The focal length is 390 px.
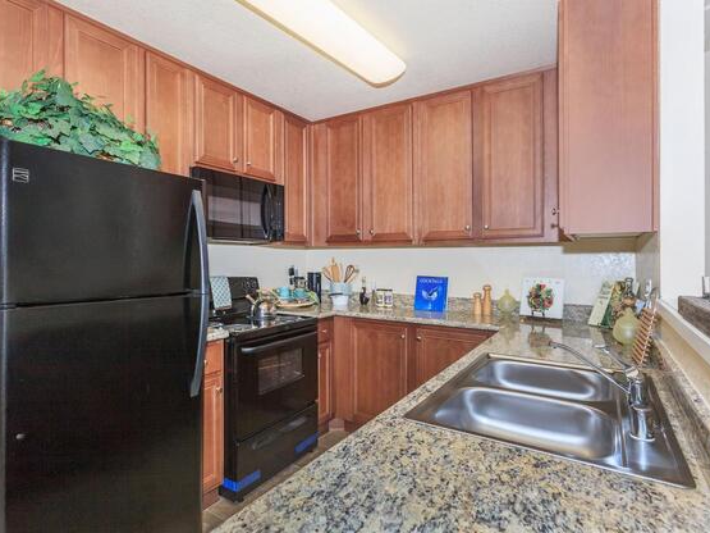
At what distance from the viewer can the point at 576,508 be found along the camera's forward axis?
629 mm

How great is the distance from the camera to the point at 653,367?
1399 mm

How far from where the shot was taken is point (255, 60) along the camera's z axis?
2168mm

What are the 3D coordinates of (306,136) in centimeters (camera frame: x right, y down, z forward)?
(-40, -106, 314)

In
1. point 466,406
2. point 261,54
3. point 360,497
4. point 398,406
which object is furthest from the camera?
point 261,54

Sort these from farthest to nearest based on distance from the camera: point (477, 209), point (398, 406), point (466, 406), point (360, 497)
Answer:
1. point (477, 209)
2. point (466, 406)
3. point (398, 406)
4. point (360, 497)

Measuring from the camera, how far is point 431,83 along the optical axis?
253 centimetres

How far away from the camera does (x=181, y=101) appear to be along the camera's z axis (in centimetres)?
218

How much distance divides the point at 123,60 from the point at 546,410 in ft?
7.87

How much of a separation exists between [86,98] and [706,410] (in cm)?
204

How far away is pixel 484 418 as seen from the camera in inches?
49.0

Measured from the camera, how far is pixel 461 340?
7.87 feet

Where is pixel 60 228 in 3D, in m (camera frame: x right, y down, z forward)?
(-0.86, -0.11, 1.11)

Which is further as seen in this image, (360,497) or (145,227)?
(145,227)

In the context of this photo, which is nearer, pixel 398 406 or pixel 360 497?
pixel 360 497

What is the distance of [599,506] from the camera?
0.64 meters

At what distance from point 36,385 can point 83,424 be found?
20 cm

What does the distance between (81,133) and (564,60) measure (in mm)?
1713

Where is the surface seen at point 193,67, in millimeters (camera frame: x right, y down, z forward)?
(-943, -1162, 2232)

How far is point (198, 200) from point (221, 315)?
113 cm

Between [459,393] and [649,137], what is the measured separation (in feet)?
3.54

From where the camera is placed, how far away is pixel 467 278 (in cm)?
294

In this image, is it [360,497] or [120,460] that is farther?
[120,460]
